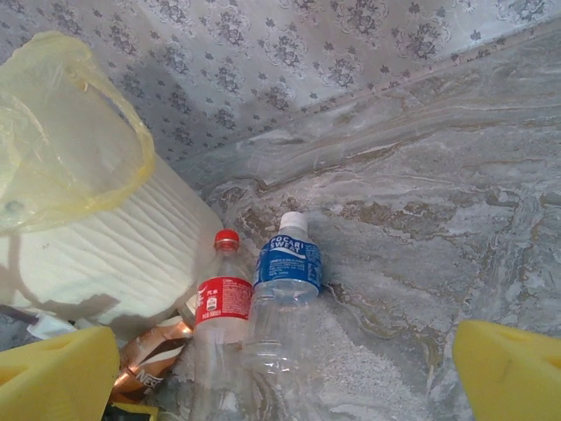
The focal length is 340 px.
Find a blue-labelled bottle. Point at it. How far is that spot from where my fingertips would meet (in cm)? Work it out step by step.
Where the fingertips would meet: pixel (285, 340), depth ≈ 9.3 cm
Blue-labelled bottle: pixel (287, 280), depth ≈ 31.2 cm
Ahead = object depth - fingertip depth = 31.2 - 9.3 = 21.9 cm
Right of the fingertips ≈ 0.4 cm
Down from the fingertips ≈ 2.8 cm
Distance = √(ahead² + right² + down²) = √(21.9² + 0.4² + 2.8²) = 22.1 cm
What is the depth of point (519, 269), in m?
0.266
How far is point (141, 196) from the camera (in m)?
0.354
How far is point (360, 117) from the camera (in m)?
0.480
